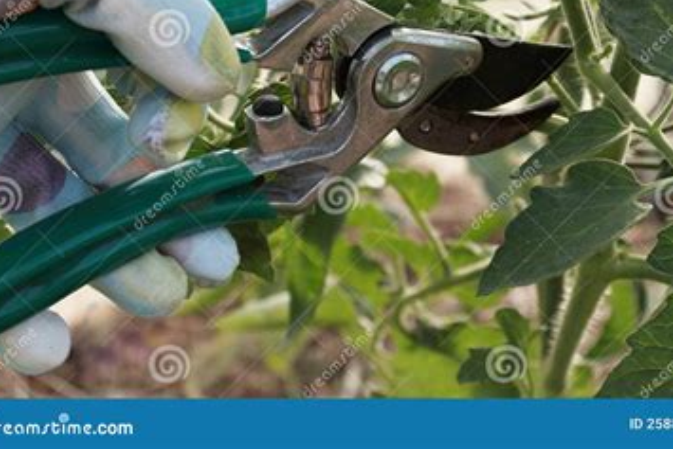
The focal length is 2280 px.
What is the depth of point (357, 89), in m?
0.70
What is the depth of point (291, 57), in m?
0.69
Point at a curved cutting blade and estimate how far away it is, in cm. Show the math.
Position in the image: (472, 127)
Edge pixels: (402, 135), (556, 110)
Apparent size = sqrt((556 - 402)^2 + (135 - 110)^2) = 156 px
Actual size: about 5.1 cm
Depth = focal length * actual size / apparent size = 2280 * 5.1 / 156 = 74.5 cm
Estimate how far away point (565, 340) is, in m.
0.88
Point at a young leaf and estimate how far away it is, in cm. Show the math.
Position in the image: (565, 224)
Edge pixels: (480, 287), (634, 175)
Apparent size = sqrt((634 - 480)^2 + (287 - 175)^2) = 190 px
Actual size: about 5.9 cm
Depth = focal length * actual size / apparent size = 2280 * 5.9 / 190 = 70.8 cm
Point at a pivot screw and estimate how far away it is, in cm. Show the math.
Position in the image: (399, 80)
Edge pixels: (381, 105), (414, 55)
Apparent size = sqrt((414 - 381)^2 + (105 - 55)^2) = 60 px
Actual size: about 1.8 cm
Depth = focal length * actual size / apparent size = 2280 * 1.8 / 60 = 68.4 cm
